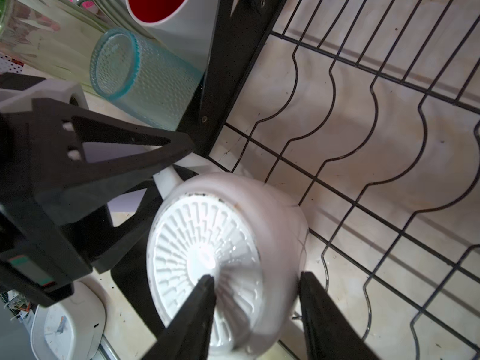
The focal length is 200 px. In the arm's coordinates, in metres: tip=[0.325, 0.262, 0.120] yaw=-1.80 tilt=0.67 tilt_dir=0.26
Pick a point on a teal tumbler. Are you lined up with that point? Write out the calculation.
Teal tumbler: pixel (143, 84)
Spot straight below the gripper: (255, 292)
Offset right in the image ≈ -0.102 m
Offset up in the image ≈ 0.125 m
Image right, in the arm's axes = (cos(yaw), sin(yaw)) = (cos(-1.80), sin(-1.80)) = (-0.227, -0.974)
Image up, in the arm's axes = (-sin(yaw), cos(yaw)) = (0.974, -0.227)
Move = offset right × image right + offset up × image up = -0.102 × (-0.227, -0.974) + 0.125 × (0.974, -0.227) = (0.145, 0.071) m
Target = tip + move = (0.325, 0.262) + (0.145, 0.071) = (0.470, 0.333) m
Distance to move = √(0.145² + 0.071²) = 0.161 m
Lined up (within 0.02 m)? 0.161 ≥ 0.02, so no
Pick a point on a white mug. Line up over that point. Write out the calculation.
White mug: pixel (206, 249)
Spot straight below the gripper: (255, 292)
Offset right in the image ≈ -0.022 m
Offset up in the image ≈ 0.018 m
Image right, in the arm's axes = (cos(yaw), sin(yaw)) = (cos(-1.80), sin(-1.80)) = (-0.227, -0.974)
Image up, in the arm's axes = (-sin(yaw), cos(yaw)) = (0.974, -0.227)
Move = offset right × image right + offset up × image up = -0.022 × (-0.227, -0.974) + 0.018 × (0.974, -0.227) = (0.023, 0.017) m
Target = tip + move = (0.325, 0.262) + (0.023, 0.017) = (0.348, 0.279) m
Distance to move = √(0.023² + 0.017²) = 0.029 m
Lined up to begin with (within 0.02 m)? 0.029 ≥ 0.02, so no
